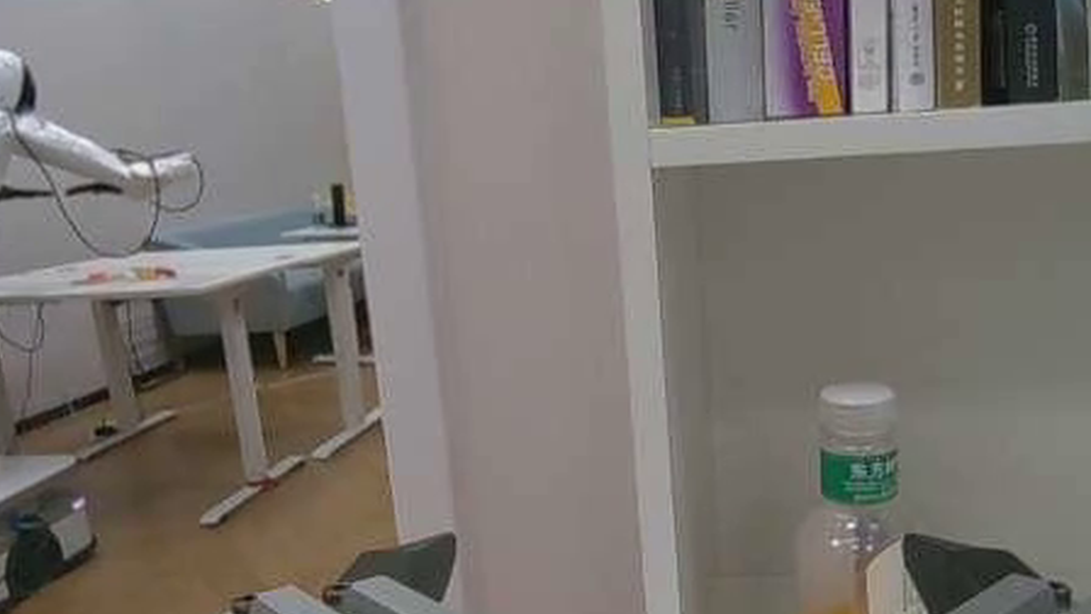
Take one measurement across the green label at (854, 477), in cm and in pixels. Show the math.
Physical span ≈ 3.8 cm
Edges: (821, 477), (897, 477)
Apparent span = 897 − 821 = 76 px
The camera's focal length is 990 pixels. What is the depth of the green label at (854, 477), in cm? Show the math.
Depth = focal length × physical span ÷ apparent span = 990 × 3.8 ÷ 76 = 49.5 cm
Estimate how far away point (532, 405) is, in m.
0.770
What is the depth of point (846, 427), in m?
0.501
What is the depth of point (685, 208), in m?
0.623
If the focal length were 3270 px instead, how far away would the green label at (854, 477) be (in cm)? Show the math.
Depth = focal length × physical span ÷ apparent span = 3270 × 3.8 ÷ 76 = 163.5 cm
